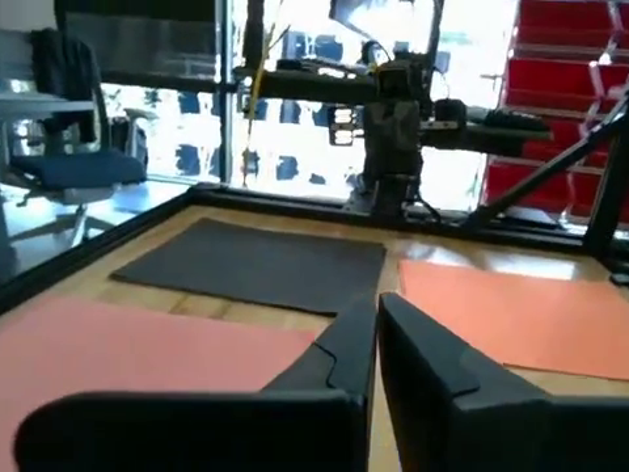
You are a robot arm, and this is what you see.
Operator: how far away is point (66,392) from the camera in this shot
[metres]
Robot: About 0.333 metres
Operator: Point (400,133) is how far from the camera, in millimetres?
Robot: About 599 millimetres
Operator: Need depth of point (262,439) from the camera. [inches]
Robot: About 1.4 inches
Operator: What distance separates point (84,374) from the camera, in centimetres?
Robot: About 35.3 centimetres
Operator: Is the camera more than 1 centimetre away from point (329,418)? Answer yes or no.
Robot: Yes
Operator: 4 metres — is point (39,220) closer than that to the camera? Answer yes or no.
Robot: Yes
